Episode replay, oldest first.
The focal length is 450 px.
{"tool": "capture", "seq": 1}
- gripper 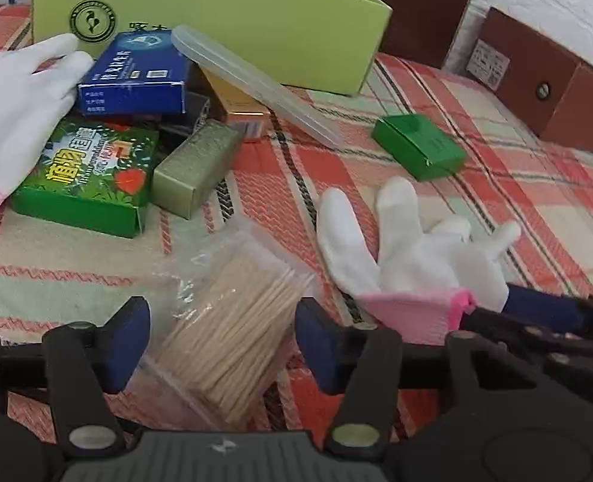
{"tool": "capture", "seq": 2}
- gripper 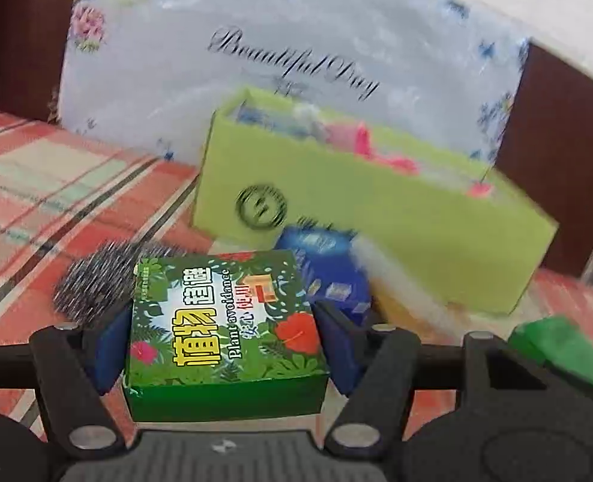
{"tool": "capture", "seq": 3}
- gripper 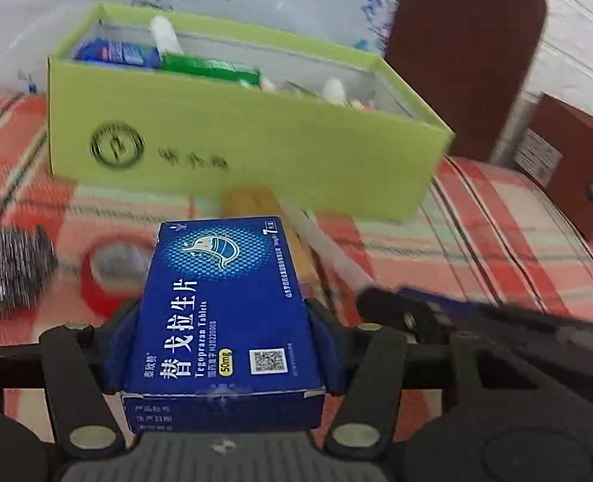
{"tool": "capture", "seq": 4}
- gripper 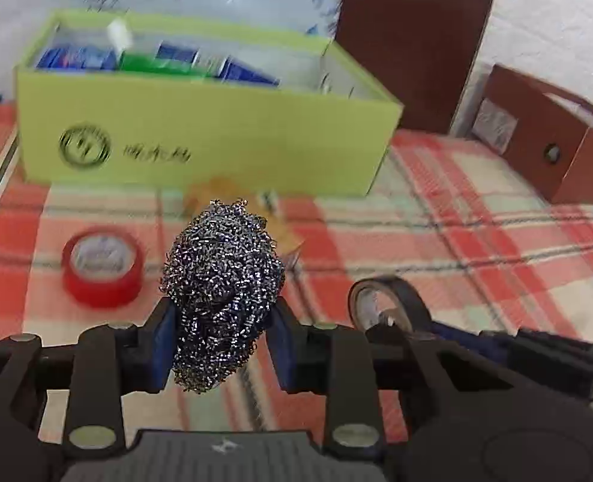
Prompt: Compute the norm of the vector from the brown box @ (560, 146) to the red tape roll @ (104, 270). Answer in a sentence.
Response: The actual distance between the brown box @ (560, 146) and the red tape roll @ (104, 270) is close to 509 mm.

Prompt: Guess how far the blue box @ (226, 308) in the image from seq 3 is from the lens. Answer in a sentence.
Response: The depth of the blue box @ (226, 308) in the image from seq 3 is 143 mm.

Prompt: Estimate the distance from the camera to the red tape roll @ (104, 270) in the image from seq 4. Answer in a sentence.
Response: Relative to the camera, the red tape roll @ (104, 270) in the image from seq 4 sits at a depth of 223 mm.

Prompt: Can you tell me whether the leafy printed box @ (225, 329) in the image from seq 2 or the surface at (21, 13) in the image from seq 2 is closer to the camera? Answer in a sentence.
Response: From the camera's viewpoint, the closer of the leafy printed box @ (225, 329) in the image from seq 2 and the surface at (21, 13) in the image from seq 2 is the leafy printed box @ (225, 329) in the image from seq 2.

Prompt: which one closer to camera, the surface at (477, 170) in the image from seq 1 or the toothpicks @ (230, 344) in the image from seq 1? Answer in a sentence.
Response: Between the surface at (477, 170) in the image from seq 1 and the toothpicks @ (230, 344) in the image from seq 1, the lens is nearest to the toothpicks @ (230, 344) in the image from seq 1.

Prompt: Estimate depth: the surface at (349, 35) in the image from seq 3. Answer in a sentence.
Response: The distance between the camera and the surface at (349, 35) in the image from seq 3 comes out to 408 mm.

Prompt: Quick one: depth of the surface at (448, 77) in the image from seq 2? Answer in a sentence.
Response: Measured from the camera, the surface at (448, 77) in the image from seq 2 is 424 mm away.

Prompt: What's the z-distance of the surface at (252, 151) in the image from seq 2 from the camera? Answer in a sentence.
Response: The camera is separated from the surface at (252, 151) in the image from seq 2 by 294 mm.

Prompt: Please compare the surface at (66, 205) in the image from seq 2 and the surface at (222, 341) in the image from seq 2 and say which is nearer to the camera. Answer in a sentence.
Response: For the surface at (66, 205) in the image from seq 2 versus the surface at (222, 341) in the image from seq 2, closer to the camera is the surface at (222, 341) in the image from seq 2.

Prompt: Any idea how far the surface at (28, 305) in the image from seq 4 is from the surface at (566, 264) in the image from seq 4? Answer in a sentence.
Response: As the crow flies, the surface at (28, 305) in the image from seq 4 to the surface at (566, 264) in the image from seq 4 is 478 mm.

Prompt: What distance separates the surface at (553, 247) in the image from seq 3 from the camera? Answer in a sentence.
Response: The depth of the surface at (553, 247) in the image from seq 3 is 423 mm.

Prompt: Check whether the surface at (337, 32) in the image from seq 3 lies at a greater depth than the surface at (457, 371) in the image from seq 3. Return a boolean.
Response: True

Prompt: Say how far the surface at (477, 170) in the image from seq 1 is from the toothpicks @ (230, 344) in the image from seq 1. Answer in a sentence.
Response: The Euclidean distance from the surface at (477, 170) in the image from seq 1 to the toothpicks @ (230, 344) in the image from seq 1 measures 318 mm.

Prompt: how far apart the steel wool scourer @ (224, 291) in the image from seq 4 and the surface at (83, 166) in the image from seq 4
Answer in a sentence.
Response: The distance of the steel wool scourer @ (224, 291) in the image from seq 4 from the surface at (83, 166) in the image from seq 4 is about 205 mm.

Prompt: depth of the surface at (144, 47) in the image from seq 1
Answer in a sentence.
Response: The camera depth at the surface at (144, 47) in the image from seq 1 is 250 mm.

